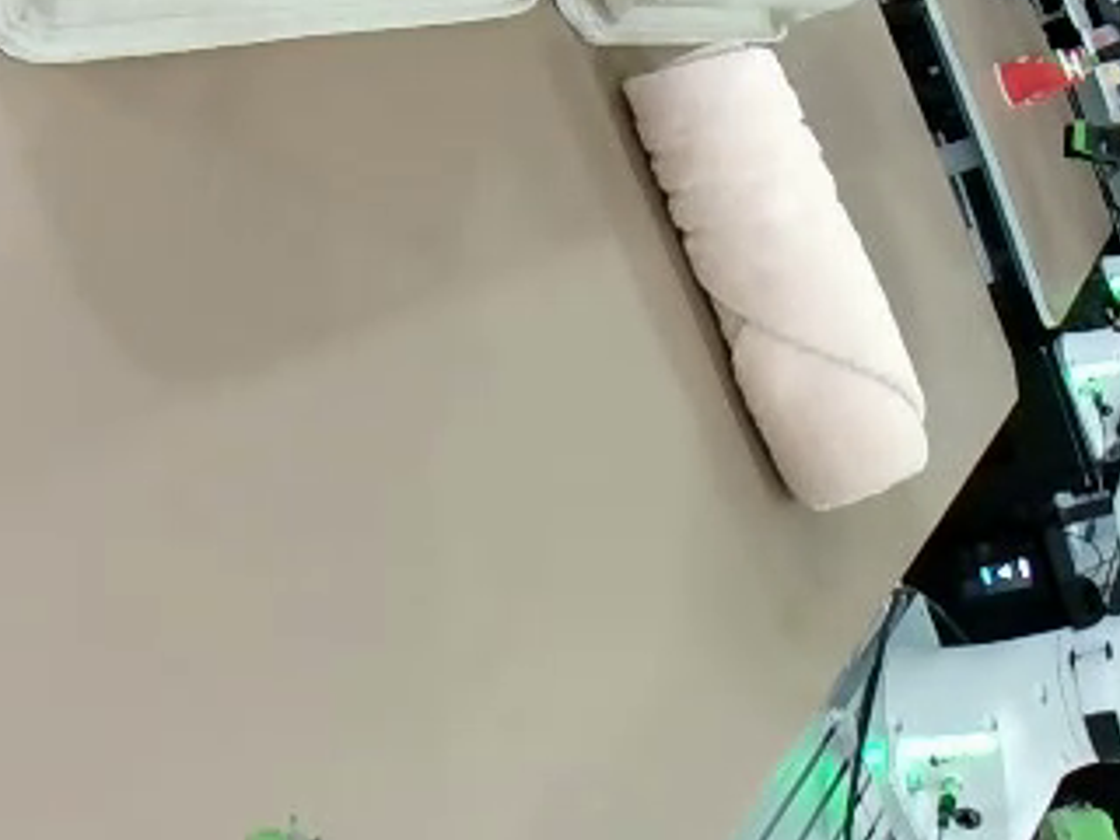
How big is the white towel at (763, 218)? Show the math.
Actual size: about 20.9 cm
Edges: (700, 58), (872, 494)
Size in the image = sqrt((872 - 700)^2 + (494 - 58)^2) = 469 px
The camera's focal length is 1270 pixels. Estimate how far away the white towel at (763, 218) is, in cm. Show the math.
Depth = focal length * actual size / size in the image = 1270 * 20.9 / 469 = 56.6 cm
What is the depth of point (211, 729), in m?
0.29
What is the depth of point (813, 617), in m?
0.58
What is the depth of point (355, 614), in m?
0.34
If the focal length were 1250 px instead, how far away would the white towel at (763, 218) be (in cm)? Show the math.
Depth = focal length * actual size / size in the image = 1250 * 20.9 / 469 = 55.7 cm
